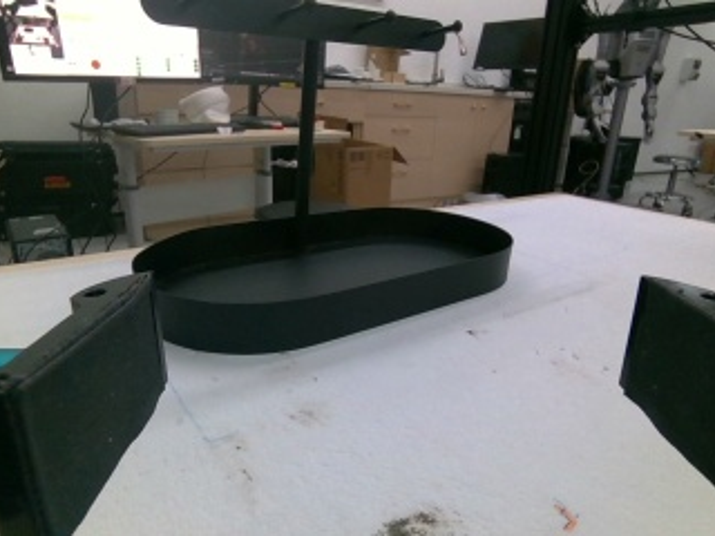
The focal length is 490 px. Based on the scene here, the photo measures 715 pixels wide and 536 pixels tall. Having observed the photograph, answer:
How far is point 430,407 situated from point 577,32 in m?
1.51

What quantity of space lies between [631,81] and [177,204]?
2699 mm

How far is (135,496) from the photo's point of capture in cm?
16.8

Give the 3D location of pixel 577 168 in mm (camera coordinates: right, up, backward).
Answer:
(1549, 702, -3453)

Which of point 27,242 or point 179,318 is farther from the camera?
point 27,242

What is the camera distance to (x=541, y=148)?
1.54 meters

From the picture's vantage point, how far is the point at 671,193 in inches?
133.09

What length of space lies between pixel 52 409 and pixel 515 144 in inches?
142.34

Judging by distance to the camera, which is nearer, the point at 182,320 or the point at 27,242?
the point at 182,320

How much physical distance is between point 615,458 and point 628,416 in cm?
3.5

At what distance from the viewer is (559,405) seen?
0.23 meters

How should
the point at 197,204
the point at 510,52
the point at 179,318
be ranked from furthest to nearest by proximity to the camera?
the point at 510,52, the point at 197,204, the point at 179,318

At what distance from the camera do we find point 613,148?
320.5cm

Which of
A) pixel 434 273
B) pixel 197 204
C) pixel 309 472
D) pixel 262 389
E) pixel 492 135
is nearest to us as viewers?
pixel 309 472

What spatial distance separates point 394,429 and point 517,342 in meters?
0.12

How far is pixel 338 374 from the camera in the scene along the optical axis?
9.82 inches

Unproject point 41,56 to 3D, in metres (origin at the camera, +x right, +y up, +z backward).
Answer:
(-0.906, 0.605, -1.352)

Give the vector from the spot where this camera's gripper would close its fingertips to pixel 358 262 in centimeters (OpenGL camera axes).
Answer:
(-0.6, 1.2, -30.0)

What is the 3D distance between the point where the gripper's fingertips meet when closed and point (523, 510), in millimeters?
111

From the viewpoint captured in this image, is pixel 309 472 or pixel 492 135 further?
pixel 492 135

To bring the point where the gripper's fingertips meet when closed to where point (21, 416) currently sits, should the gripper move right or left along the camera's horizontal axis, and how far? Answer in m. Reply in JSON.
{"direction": "left", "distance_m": 0.044}

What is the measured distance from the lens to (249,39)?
5.914ft

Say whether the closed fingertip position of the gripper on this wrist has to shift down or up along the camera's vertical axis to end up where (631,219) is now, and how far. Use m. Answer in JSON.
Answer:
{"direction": "up", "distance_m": 0.068}

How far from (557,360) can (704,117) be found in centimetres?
412.6

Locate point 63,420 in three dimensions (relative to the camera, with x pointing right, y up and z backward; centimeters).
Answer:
(-3.7, -1.9, -5.9)

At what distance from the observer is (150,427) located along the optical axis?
0.20 metres

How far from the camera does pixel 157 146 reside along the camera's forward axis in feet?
4.36
